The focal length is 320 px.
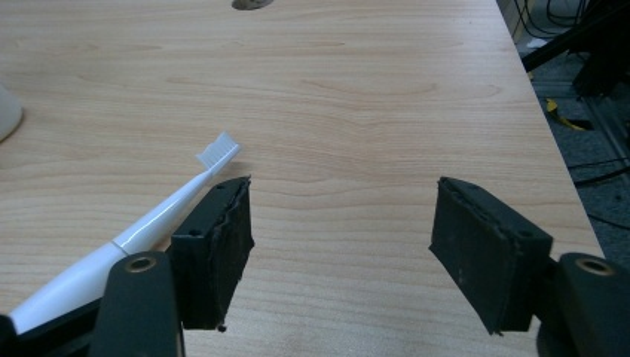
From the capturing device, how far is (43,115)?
0.26m

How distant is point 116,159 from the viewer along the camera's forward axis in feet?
0.70

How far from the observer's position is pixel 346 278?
0.15m

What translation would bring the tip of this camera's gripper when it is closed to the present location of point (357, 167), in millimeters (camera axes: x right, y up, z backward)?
(16, 13, -76)

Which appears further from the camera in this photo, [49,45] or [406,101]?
[49,45]

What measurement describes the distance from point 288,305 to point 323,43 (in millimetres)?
224

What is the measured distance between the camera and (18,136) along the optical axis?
24.0cm

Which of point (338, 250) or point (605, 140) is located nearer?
point (338, 250)

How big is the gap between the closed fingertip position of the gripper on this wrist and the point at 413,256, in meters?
0.06

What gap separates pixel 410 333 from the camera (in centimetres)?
12.9

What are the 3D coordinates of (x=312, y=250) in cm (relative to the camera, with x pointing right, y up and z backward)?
(-0.1, -3.5, -15.7)

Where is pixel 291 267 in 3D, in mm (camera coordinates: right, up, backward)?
(-11, -42, -152)

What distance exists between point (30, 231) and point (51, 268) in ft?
0.11

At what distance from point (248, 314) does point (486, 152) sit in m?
0.15

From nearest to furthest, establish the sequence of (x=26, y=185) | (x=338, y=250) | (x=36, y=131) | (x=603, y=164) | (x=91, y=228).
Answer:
(x=338, y=250)
(x=91, y=228)
(x=26, y=185)
(x=36, y=131)
(x=603, y=164)

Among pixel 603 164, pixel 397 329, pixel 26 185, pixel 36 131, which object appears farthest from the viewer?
pixel 603 164

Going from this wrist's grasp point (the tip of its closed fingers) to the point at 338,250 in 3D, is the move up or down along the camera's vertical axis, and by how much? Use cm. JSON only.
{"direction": "down", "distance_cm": 2.8}

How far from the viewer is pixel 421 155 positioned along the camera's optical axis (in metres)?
0.19

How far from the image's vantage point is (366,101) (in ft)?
0.74

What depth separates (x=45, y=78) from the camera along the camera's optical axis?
0.29 m

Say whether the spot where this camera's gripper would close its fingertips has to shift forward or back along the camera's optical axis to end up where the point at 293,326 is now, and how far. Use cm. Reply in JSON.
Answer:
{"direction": "forward", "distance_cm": 2.3}

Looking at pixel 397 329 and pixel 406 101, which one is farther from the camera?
pixel 406 101

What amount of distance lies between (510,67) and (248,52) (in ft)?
0.69

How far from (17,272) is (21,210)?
1.82 inches

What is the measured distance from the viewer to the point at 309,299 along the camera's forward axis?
14.2 cm

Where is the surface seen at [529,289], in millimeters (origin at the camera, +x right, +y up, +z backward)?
(46, -24, -68)

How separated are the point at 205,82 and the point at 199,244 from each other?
22.4cm
